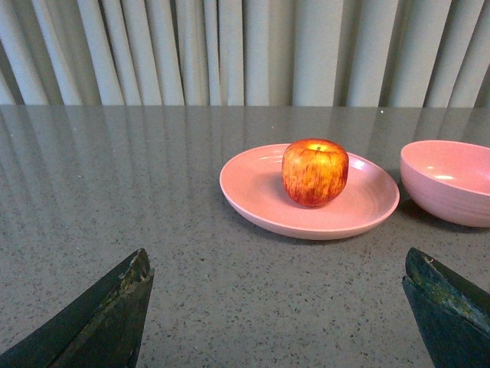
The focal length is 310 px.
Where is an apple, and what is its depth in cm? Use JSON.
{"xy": [315, 164], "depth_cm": 29.2}
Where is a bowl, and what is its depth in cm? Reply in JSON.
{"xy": [445, 172], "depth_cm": 37.3}
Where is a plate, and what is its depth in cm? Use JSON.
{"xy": [250, 182], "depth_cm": 37.2}
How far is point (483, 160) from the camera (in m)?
0.355
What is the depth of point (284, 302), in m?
0.228
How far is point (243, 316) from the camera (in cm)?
21.8
